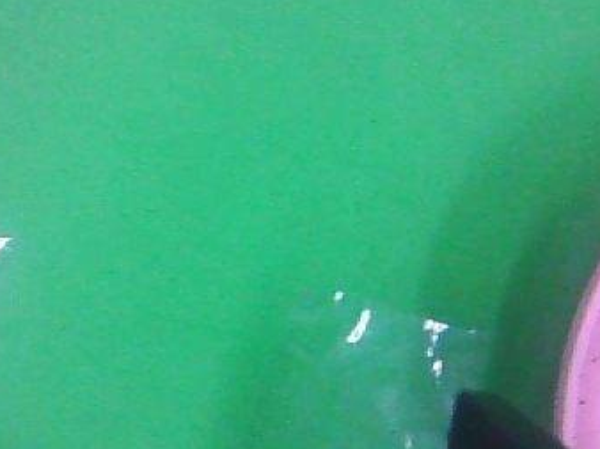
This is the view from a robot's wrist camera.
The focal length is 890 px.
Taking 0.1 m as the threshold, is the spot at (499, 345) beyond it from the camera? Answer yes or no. yes
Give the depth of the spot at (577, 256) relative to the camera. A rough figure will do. Estimated at 0.27 m.
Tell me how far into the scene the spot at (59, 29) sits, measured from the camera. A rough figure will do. I'd estimate 0.27 m.
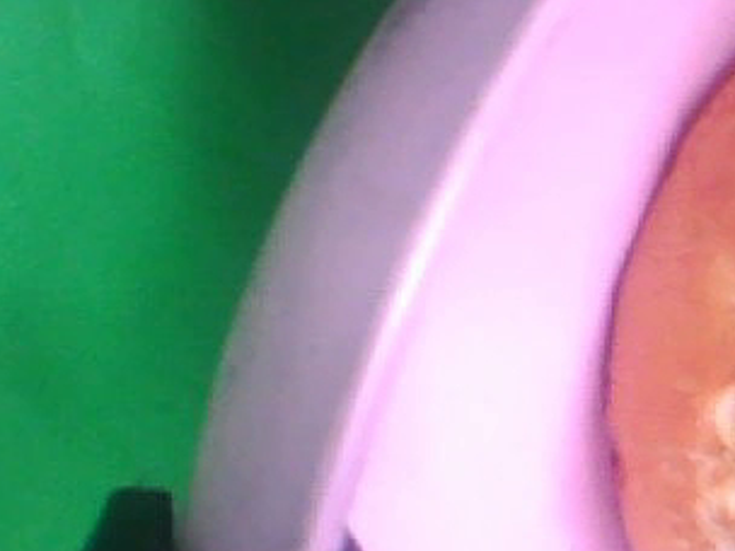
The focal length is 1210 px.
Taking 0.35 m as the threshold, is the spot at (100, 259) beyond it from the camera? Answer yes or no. no
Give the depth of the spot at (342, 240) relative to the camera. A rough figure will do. Estimated at 0.09 m.
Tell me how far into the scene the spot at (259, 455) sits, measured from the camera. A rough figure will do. I'd estimate 0.09 m.
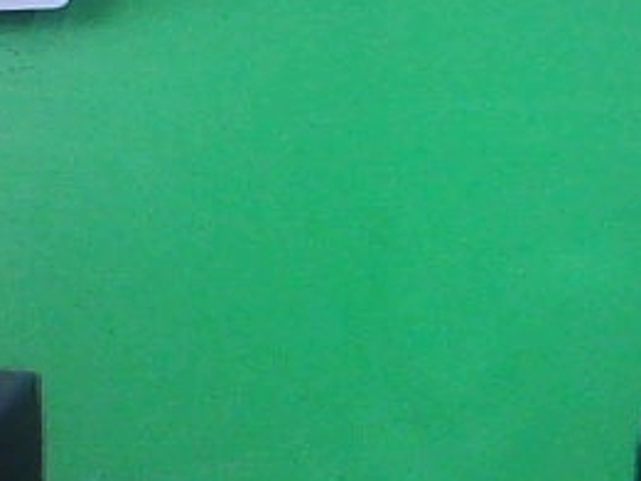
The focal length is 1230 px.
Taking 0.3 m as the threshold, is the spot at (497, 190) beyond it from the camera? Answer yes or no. yes
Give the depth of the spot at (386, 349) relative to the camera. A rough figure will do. Estimated at 0.42 m.
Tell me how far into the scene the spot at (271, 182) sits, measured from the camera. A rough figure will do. I'd estimate 0.47 m.
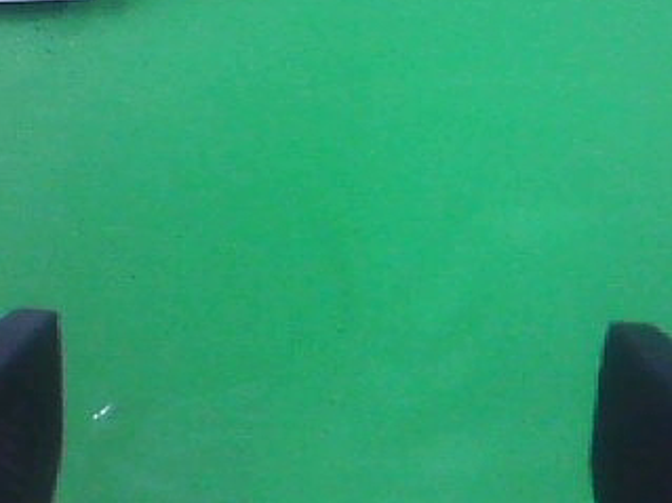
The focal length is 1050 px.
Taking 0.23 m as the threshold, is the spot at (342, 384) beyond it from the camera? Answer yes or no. yes
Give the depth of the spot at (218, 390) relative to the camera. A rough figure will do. Estimated at 0.40 m.
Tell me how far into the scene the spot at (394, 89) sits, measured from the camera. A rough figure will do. I'd estimate 0.48 m.
